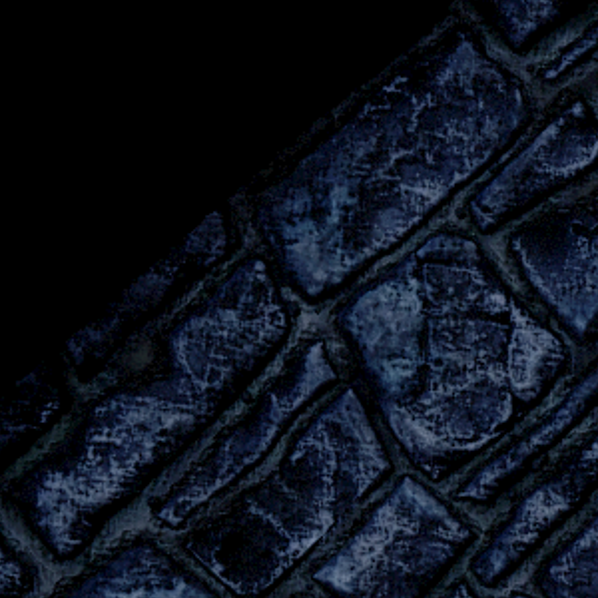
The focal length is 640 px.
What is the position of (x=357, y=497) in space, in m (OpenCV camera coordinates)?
(0.24, 0.78, 2.47)

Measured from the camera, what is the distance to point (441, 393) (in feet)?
8.11

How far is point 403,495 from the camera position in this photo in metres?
2.45

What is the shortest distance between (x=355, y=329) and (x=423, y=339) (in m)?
0.27

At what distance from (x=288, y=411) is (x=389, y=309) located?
565 millimetres

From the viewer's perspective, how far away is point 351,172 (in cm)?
260

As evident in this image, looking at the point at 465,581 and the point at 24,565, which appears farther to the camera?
the point at 24,565

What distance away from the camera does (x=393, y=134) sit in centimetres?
260

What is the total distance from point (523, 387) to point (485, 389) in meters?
0.15

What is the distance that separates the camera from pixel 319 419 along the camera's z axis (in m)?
2.51

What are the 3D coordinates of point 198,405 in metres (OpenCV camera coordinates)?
(-0.37, 0.42, 2.56)

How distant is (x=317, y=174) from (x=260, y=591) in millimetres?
1641

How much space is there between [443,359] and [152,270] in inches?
47.3

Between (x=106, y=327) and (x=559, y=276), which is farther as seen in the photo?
(x=106, y=327)

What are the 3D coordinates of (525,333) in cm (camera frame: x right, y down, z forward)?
(92, 14, 246)

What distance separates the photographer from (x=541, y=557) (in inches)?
93.4

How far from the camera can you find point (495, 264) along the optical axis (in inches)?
98.5

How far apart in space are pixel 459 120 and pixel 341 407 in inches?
49.8

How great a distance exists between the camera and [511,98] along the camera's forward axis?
256cm

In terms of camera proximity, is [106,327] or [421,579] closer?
[421,579]

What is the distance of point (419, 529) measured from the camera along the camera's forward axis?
243cm
